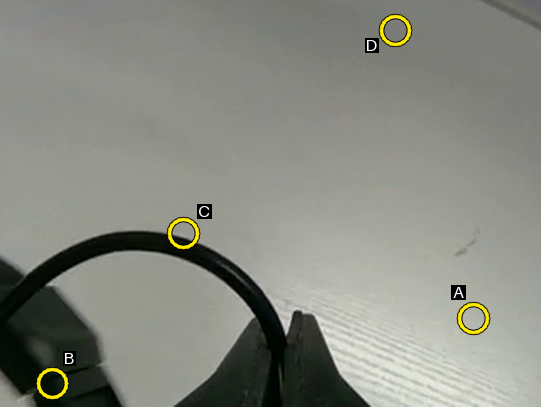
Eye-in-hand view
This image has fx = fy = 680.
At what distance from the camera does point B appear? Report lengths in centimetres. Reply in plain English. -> The depth is 15 centimetres.
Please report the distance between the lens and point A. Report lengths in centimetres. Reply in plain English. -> 43 centimetres, roughly.
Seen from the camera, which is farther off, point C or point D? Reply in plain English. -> Point D sits farther back.
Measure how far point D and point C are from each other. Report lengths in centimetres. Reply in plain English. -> Roughly 22 centimetres.
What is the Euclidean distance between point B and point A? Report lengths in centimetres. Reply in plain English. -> They're about 34 centimetres apart.
